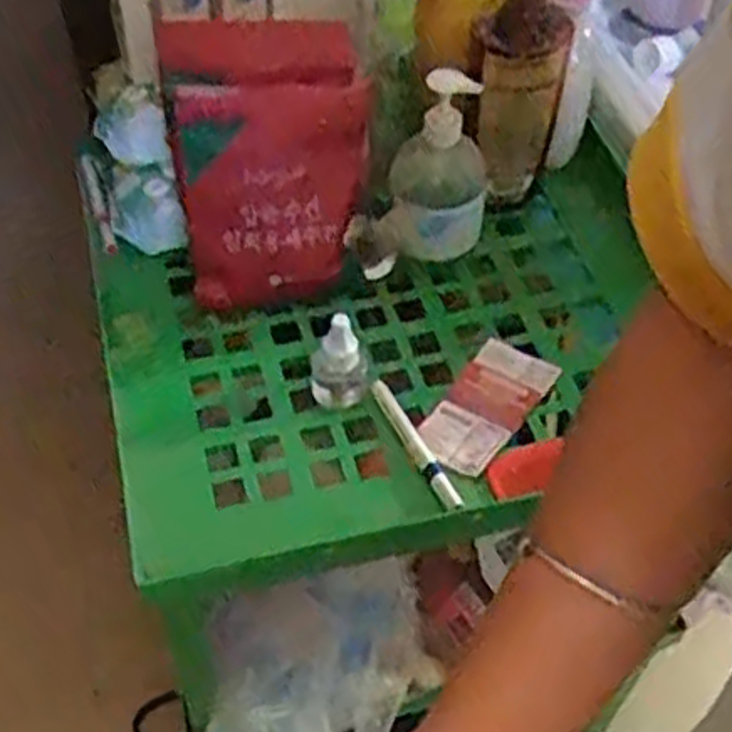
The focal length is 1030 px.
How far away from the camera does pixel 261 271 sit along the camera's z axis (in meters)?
0.85

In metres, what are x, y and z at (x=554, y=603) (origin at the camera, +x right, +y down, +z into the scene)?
(0.078, 0.099, 0.428)

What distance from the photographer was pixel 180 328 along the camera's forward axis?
853 millimetres

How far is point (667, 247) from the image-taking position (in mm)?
430

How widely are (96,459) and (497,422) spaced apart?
645mm

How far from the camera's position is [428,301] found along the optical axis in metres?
0.89

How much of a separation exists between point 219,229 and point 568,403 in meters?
0.31

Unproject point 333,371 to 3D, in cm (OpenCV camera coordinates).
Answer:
(-2.5, 0.5, 79.2)

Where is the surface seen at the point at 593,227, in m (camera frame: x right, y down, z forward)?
(0.200, -0.121, 0.926)

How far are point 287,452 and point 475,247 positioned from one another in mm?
266

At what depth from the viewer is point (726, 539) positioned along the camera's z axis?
17.05 inches

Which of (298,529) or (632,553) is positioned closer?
(632,553)

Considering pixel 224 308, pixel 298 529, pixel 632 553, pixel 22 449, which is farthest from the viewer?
pixel 22 449

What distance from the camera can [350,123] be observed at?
854 millimetres

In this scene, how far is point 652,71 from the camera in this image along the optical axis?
2.962 ft

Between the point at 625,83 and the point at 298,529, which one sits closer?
the point at 298,529

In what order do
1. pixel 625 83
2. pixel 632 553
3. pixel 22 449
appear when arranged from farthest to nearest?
pixel 22 449, pixel 625 83, pixel 632 553

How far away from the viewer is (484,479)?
2.514 feet

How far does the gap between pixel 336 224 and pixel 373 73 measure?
0.12 meters

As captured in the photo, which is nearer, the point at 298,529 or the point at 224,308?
the point at 298,529

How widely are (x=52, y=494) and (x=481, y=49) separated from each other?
715 millimetres

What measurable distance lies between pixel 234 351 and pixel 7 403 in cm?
40.9

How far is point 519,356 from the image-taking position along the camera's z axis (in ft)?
2.77
